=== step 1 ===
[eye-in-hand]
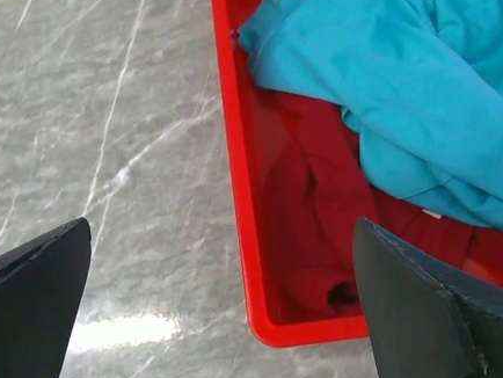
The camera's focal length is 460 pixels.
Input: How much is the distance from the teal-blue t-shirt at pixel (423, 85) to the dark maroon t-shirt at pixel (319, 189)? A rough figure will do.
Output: My estimate is 12cm.
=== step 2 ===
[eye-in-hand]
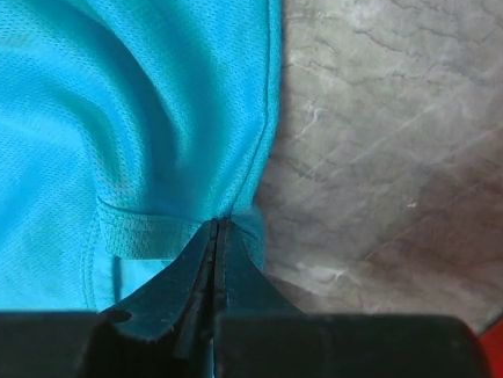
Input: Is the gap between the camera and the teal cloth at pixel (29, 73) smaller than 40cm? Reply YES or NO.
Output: YES
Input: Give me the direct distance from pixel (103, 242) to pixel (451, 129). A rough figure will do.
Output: 13cm or so.
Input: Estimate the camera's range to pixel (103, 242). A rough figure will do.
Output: Its depth is about 18cm.
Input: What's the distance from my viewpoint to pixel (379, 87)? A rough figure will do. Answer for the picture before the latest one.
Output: Estimated at 38cm.
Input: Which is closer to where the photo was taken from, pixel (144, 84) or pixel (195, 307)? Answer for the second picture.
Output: Pixel (195, 307) is closest.
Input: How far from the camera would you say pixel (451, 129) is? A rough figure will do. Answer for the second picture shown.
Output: Depth: 14cm.
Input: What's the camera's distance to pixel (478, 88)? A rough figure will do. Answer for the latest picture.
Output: That's 13cm.
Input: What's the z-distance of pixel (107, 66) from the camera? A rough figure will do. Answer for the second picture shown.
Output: I'd estimate 14cm.
